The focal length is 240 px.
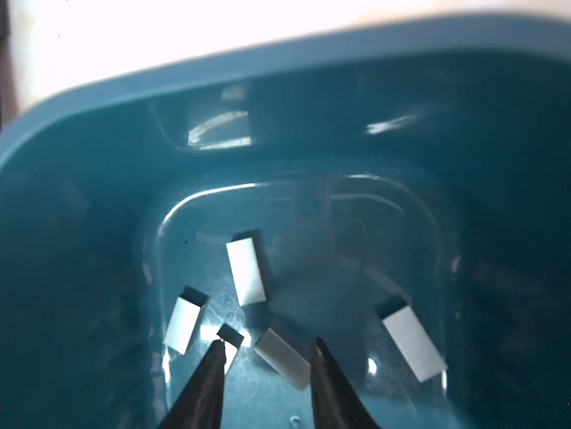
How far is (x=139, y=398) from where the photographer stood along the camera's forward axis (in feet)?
0.358

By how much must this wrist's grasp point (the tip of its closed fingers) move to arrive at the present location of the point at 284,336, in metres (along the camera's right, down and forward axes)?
(0.008, 0.001, 0.015)

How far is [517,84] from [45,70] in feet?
0.638

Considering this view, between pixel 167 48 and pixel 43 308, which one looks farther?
pixel 167 48

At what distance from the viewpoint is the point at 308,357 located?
10.9 centimetres

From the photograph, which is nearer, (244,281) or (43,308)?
(43,308)

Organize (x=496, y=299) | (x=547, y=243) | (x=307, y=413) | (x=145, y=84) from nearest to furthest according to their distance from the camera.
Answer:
(x=145, y=84) < (x=547, y=243) < (x=496, y=299) < (x=307, y=413)

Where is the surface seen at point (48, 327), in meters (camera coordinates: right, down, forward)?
(-0.078, 0.035, 0.072)

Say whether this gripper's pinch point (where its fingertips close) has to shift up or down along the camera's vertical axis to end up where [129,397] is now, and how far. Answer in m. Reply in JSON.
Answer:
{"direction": "down", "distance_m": 0.027}

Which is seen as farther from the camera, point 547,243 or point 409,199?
point 409,199

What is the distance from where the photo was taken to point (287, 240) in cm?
10.7

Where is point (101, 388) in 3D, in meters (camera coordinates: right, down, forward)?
(-0.075, 0.066, 0.090)

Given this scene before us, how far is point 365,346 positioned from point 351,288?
24 mm

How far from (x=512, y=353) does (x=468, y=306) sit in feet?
0.056

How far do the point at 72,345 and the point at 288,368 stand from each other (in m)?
0.086

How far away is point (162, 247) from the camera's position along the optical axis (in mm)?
113

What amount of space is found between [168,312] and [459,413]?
0.132 m

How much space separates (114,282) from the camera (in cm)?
9.7

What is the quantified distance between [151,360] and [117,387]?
1.7 cm

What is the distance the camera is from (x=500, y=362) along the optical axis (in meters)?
0.091

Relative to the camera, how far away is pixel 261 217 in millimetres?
108

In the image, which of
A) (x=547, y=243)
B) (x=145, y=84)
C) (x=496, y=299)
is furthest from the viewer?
(x=496, y=299)

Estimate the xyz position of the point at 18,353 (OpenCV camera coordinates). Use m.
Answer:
(-0.079, 0.038, 0.064)

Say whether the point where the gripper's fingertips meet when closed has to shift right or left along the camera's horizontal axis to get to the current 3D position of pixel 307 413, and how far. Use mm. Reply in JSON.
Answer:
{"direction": "right", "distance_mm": 19}

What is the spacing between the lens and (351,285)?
0.347 ft

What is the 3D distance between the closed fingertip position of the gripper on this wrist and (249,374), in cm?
2.8

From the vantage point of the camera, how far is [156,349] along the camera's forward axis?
0.374ft
